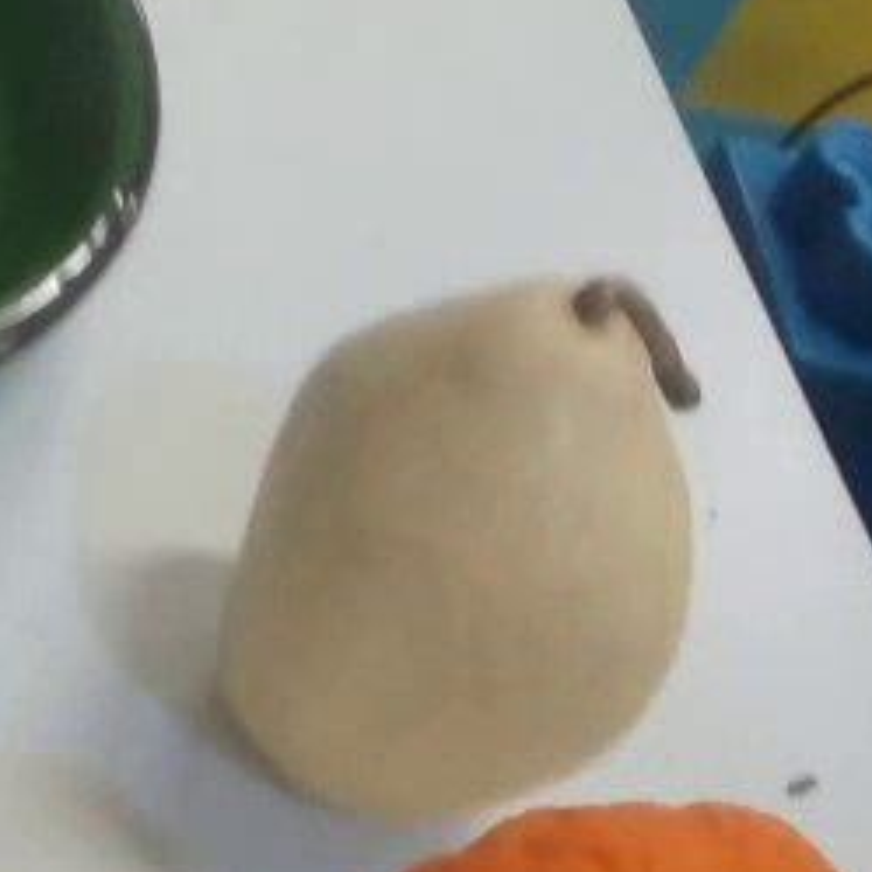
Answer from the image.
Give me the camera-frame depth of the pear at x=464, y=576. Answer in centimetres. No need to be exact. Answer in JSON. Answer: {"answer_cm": 29}
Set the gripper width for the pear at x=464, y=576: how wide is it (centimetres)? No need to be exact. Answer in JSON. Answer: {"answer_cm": 7}
